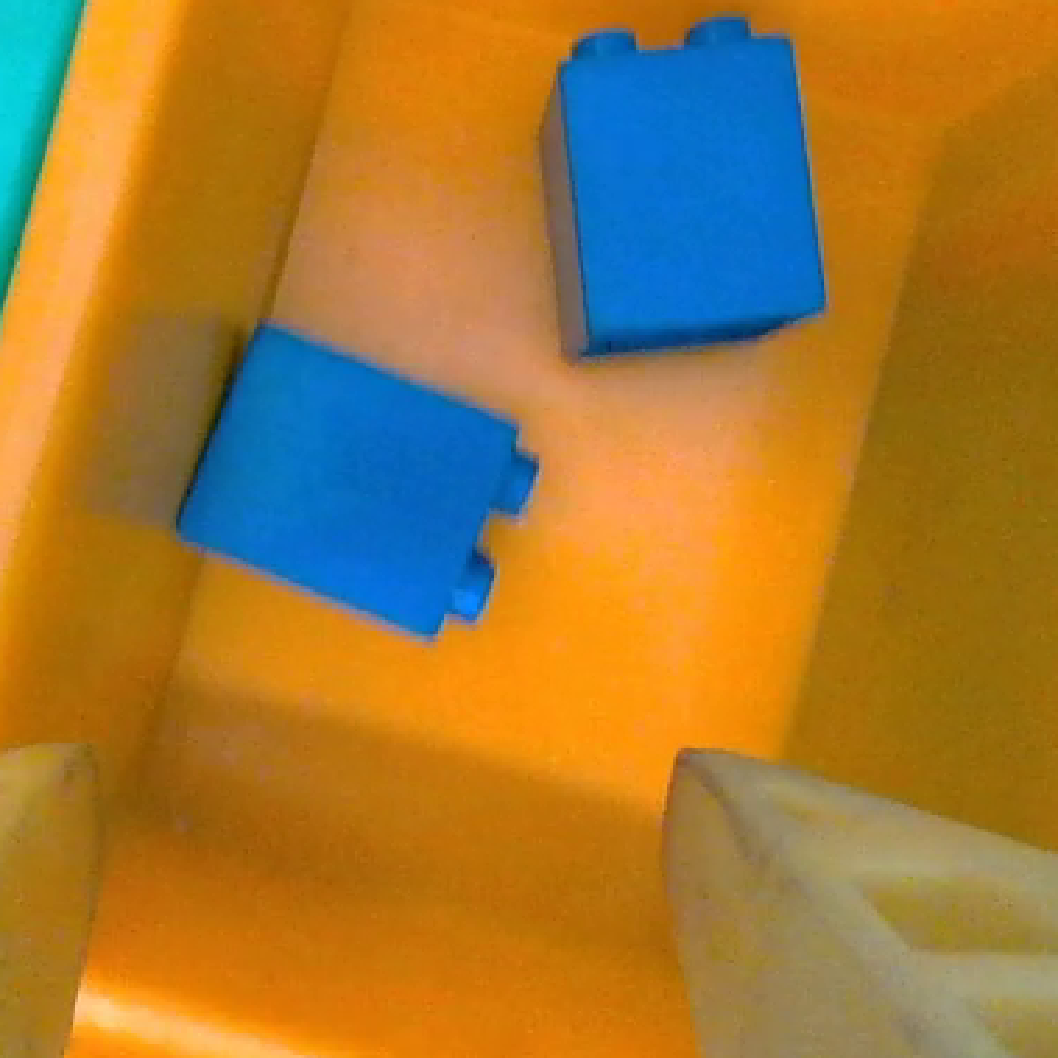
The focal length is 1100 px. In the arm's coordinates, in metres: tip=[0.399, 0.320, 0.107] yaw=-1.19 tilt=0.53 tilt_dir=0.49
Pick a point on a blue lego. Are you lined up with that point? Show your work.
Blue lego: at (350, 478)
Where the gripper would land: (416, 648)
Gap right in the image ≈ -0.009 m
Gap up in the image ≈ 0.027 m
Image right, in the arm's axes = (cos(yaw), sin(yaw)) = (cos(-1.19), sin(-1.19)) = (0.372, -0.928)
Image up, in the arm's axes = (-sin(yaw), cos(yaw)) = (0.928, 0.372)
Move = gap right × image right + gap up × image up = -0.009 × (0.372, -0.928) + 0.027 × (0.928, 0.372) = (0.022, 0.018) m
Target = tip + move = (0.399, 0.320) + (0.022, 0.018) = (0.421, 0.338) m
Length of the move = √(0.022² + 0.018²) = 0.028 m
Lined up (within 0.02 m)? 0.028 ≥ 0.02, so no
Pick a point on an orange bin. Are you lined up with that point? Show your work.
Orange bin: at (925, 545)
Where the gripper would land: (416, 648)
Gap right in the image ≈ 0.068 m
Gap up in the image ≈ 0.019 m
Image right, in the arm's axes = (cos(yaw), sin(yaw)) = (cos(-1.19), sin(-1.19)) = (0.372, -0.928)
Image up, in the arm's axes = (-sin(yaw), cos(yaw)) = (0.928, 0.372)
Move = gap right × image right + gap up × image up = 0.068 × (0.372, -0.928) + 0.019 × (0.928, 0.372) = (0.043, -0.056) m
Target = tip + move = (0.399, 0.320) + (0.043, -0.056) = (0.442, 0.264) m
Length of the move = √(0.043² + (-0.056)²) = 0.071 m
Lined up (within 0.02 m)? 0.071 ≥ 0.02, so no
